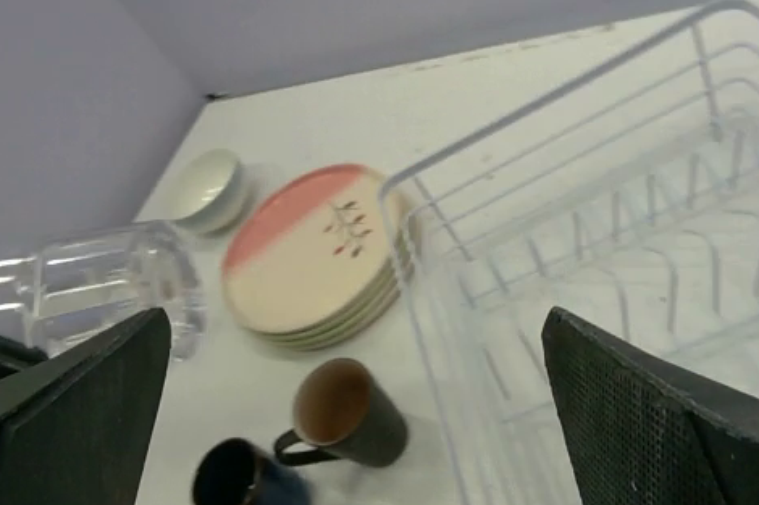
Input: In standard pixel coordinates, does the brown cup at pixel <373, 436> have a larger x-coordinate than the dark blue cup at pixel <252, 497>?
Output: yes
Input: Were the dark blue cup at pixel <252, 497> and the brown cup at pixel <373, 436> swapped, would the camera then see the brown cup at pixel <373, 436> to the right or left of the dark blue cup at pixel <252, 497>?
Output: left
